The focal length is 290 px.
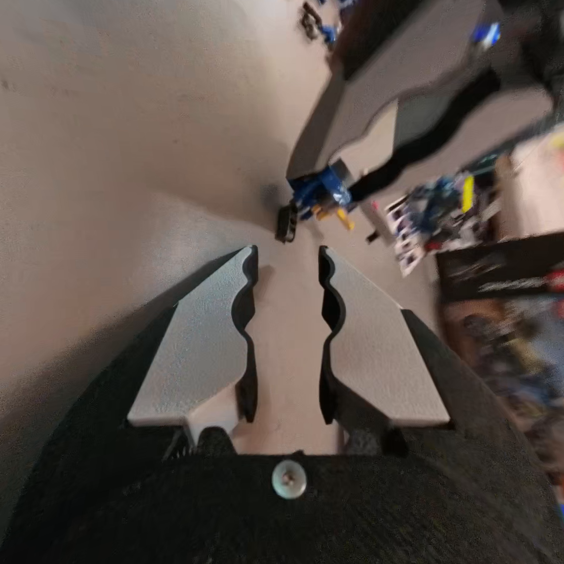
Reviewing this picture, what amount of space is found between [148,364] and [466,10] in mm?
135

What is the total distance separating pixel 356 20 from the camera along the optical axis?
0.112 meters

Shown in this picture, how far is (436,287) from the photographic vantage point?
0.396m

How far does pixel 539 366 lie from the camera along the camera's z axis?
31.7 centimetres

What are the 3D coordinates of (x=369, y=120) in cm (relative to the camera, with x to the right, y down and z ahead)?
(3.6, -6.7, 11.7)

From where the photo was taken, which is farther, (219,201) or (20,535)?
(219,201)

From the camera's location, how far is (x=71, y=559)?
0.141 ft

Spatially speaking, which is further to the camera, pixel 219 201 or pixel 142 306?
pixel 219 201

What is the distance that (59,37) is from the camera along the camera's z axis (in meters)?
0.101

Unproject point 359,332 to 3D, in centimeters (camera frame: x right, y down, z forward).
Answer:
(2.2, 1.4, 8.4)

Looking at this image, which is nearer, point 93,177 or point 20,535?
point 20,535

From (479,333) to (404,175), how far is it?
0.300 metres

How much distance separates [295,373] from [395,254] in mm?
193

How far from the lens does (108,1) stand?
0.114 m

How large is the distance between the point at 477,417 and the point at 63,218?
12.8cm

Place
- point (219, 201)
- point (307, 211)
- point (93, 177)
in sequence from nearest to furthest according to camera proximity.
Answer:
point (93, 177)
point (219, 201)
point (307, 211)

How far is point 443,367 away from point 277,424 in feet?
0.344

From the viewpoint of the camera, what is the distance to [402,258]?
12.17 inches

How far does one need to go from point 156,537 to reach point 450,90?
0.181 meters

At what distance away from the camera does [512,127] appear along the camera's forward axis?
11.8cm

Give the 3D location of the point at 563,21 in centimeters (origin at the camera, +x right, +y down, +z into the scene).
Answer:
(8.4, -7.8, 8.3)

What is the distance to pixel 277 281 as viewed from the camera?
16.9 cm

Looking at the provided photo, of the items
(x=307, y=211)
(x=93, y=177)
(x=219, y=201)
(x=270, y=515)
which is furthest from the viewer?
(x=307, y=211)
